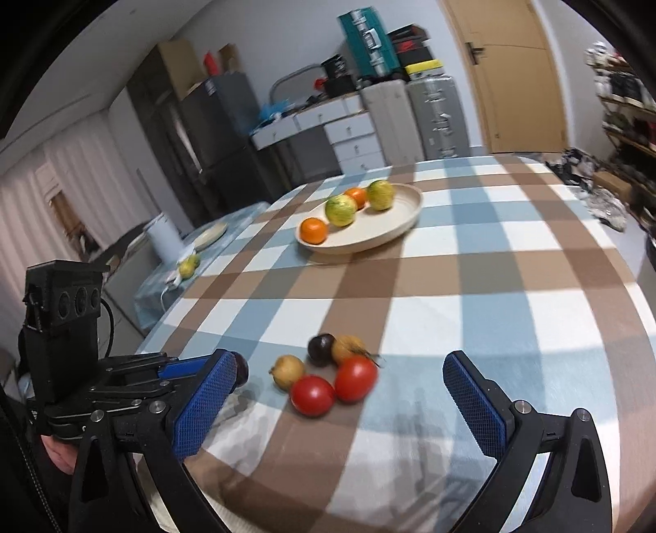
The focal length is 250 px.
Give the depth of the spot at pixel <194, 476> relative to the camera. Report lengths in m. 0.143 m.
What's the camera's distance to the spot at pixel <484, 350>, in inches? 6.4 in.
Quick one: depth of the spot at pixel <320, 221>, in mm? 361 mm.
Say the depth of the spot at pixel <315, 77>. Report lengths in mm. 1707 mm.
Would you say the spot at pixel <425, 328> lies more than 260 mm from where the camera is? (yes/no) No.
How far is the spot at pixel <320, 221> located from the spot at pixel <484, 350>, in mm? 280 mm.
